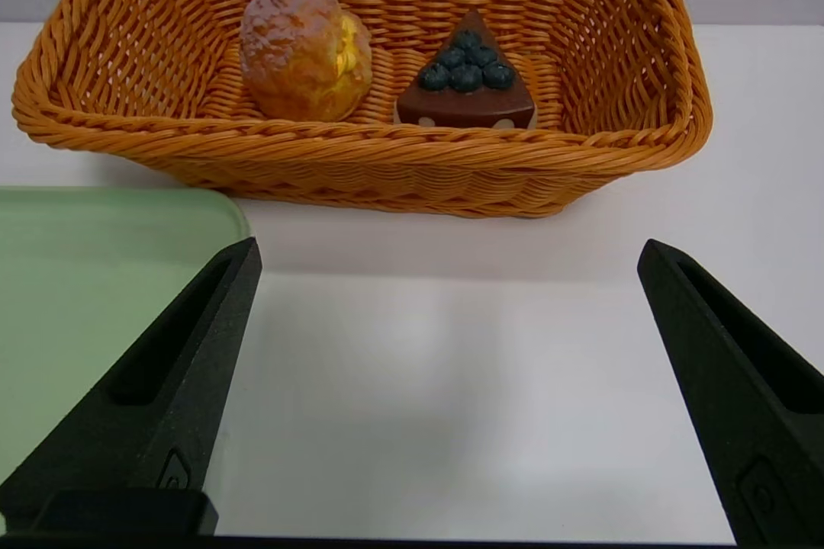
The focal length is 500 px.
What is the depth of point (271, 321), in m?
0.26
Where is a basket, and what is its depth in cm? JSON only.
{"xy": [131, 92], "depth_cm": 26.2}
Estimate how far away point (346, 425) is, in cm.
22.9
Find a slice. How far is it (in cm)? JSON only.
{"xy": [467, 92], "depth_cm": 24.5}
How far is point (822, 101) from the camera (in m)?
0.34
